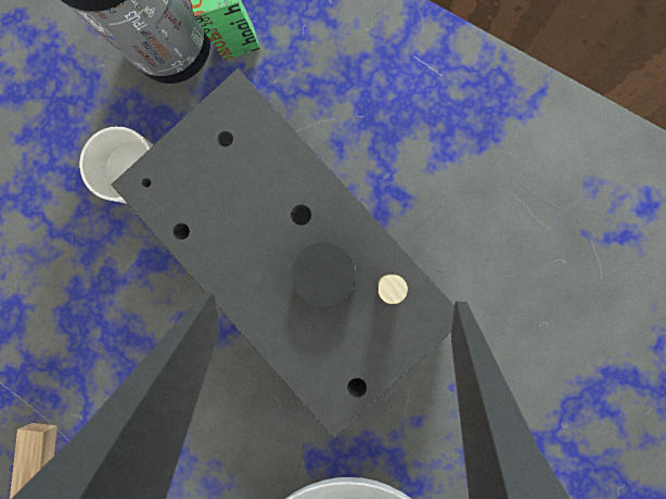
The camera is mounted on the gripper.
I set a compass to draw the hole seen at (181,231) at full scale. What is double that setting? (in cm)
1.0
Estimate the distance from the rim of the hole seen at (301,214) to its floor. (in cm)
1.2
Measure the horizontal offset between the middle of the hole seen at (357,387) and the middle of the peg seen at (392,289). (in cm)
5.9
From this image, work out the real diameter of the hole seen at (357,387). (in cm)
1.1
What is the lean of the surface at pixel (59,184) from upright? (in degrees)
90
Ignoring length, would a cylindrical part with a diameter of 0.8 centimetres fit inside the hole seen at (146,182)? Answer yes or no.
no
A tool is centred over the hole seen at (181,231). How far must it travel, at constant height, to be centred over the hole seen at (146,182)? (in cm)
3.5
